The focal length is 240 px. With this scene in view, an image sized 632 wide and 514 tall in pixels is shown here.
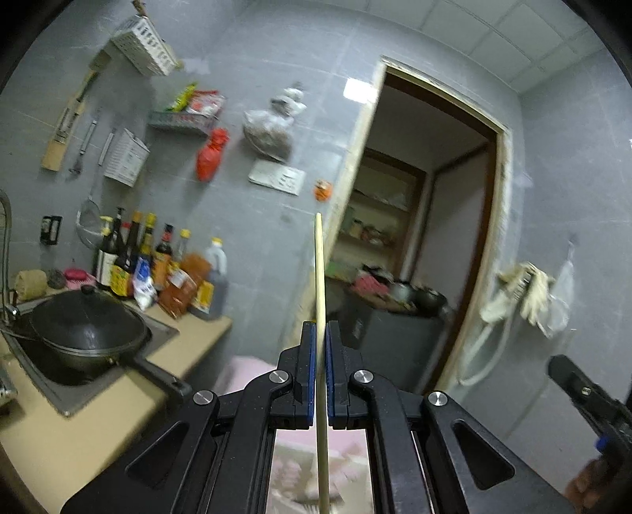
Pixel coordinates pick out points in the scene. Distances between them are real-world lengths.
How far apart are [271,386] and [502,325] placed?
1.086 meters

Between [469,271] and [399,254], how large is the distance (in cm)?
110.6

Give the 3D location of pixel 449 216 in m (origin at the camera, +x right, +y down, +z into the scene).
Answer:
(0.964, -0.369, 1.565)

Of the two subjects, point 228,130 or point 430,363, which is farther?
point 430,363

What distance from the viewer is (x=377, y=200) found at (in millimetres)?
2074

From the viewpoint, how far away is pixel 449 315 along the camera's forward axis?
122.8cm

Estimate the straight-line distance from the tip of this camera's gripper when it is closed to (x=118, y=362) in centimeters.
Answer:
43.1

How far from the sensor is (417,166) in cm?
202.3

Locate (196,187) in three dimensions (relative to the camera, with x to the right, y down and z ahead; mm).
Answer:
(-426, -280, 744)

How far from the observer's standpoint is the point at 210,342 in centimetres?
57.0

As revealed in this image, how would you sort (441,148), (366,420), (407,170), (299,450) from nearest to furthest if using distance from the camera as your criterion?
(366,420) → (299,450) → (441,148) → (407,170)

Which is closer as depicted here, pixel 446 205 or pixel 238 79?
pixel 238 79

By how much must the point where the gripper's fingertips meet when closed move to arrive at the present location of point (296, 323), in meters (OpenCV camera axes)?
(-0.073, 0.157, 0.683)

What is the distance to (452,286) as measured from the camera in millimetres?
1322

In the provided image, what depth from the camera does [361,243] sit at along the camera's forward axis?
7.027 ft

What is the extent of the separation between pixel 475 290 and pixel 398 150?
5.193 ft

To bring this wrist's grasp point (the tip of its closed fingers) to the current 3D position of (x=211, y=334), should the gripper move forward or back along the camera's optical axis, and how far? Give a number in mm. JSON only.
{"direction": "forward", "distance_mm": 485}

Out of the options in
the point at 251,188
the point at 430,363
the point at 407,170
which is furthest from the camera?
the point at 407,170

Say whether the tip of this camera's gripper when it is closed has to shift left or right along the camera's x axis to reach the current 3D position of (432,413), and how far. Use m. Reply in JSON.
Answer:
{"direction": "right", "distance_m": 0.035}

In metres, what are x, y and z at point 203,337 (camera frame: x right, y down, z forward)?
(-0.308, 0.189, 0.584)

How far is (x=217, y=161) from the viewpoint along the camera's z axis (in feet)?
2.312

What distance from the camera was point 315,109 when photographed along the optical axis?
29.67 inches

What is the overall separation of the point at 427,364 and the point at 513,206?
1003 mm

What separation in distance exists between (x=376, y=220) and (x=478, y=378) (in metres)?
1.659

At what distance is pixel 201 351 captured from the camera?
1.671 feet

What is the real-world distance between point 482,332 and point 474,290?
0.215 m

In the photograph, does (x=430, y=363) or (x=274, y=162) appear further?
(x=430, y=363)
